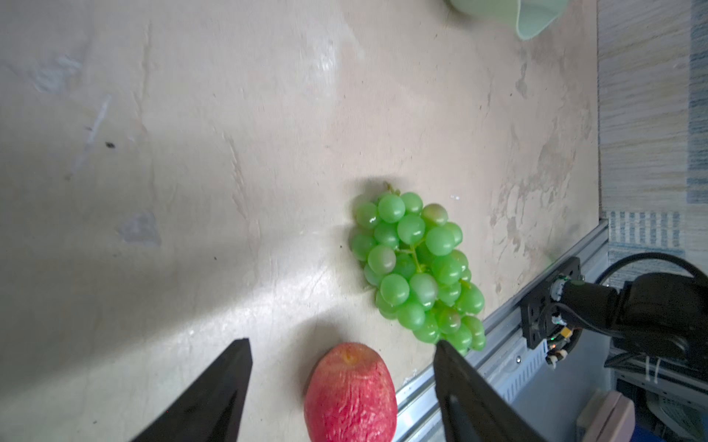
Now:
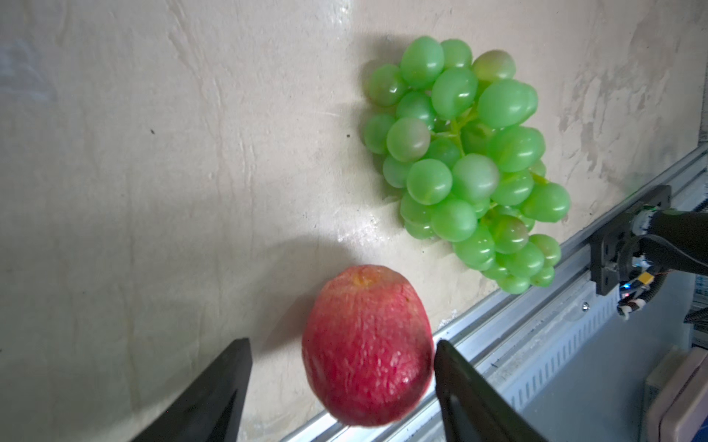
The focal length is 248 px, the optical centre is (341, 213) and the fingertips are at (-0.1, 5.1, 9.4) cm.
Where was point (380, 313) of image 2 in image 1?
[362, 386]
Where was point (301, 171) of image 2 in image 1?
[308, 274]
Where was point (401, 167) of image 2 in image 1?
[377, 274]
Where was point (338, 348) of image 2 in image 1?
[334, 411]
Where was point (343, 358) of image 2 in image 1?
[337, 419]
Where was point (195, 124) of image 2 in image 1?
[243, 250]
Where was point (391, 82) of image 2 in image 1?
[371, 216]
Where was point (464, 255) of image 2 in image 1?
[418, 336]
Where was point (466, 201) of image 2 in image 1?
[418, 304]
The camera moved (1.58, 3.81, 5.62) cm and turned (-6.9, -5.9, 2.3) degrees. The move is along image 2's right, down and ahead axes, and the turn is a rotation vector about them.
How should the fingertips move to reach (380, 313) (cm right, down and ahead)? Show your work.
Same point in image 1: (362, 386)
Lens distortion: small, but non-square pixels can throw off triangulation
Depth ≈ 8.9 cm
Right of the camera ≈ 1.4 cm
Down from the camera ≈ 3.4 cm
From the fingertips = (right, down, depth) - fingertips = (1.4, 3.4, 8.9) - (-0.1, 5.1, 9.4) = (1.5, -1.7, -0.5) cm
If I closed now, would that point be between the fingertips? maybe
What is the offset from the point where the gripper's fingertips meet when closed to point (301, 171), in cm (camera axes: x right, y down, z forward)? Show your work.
Same point in image 1: (308, 274)
Lens distortion: small, but non-square pixels can throw off triangulation
Depth ≈ 12.1 cm
Right of the camera ≈ -1.9 cm
Down from the camera ≈ -1.9 cm
From the fingertips = (right, down, depth) - fingertips = (-1.9, -1.9, 12.1) - (-0.1, 5.1, 9.4) = (-1.8, -7.0, 2.7) cm
If I closed now, would that point be between the fingertips? no
